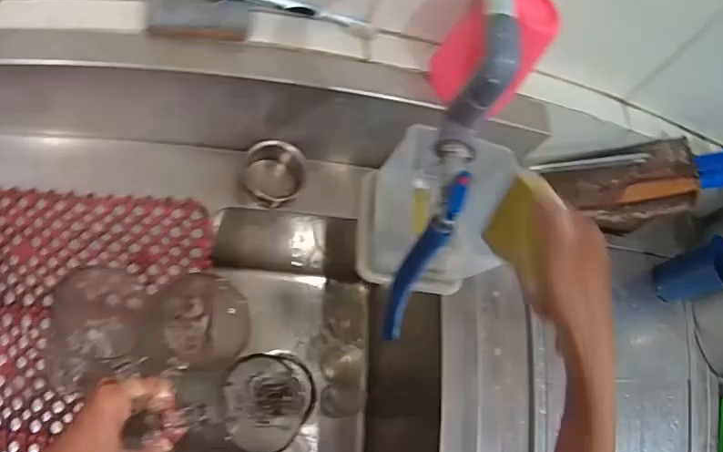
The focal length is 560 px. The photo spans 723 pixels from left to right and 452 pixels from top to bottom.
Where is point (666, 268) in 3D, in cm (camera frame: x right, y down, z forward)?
(52.4, 5.3, 84.5)

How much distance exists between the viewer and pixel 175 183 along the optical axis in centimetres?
62.1

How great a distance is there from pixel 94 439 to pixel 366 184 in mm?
439

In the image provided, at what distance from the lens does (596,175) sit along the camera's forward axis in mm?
781

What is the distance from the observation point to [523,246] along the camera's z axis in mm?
424

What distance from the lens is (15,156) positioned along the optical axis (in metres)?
0.55

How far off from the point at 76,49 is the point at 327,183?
357 mm

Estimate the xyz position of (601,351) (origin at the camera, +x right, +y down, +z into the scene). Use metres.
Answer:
(0.174, 0.079, 0.363)

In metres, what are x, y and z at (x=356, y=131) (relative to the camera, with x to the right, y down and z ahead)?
(-0.003, -0.111, 0.666)

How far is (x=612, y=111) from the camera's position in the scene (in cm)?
70.4

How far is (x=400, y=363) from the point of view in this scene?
0.84 metres

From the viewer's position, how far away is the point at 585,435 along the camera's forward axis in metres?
0.36

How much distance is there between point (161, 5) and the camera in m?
0.51

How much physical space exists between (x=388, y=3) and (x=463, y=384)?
446 mm

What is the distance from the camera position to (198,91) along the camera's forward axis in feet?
1.82
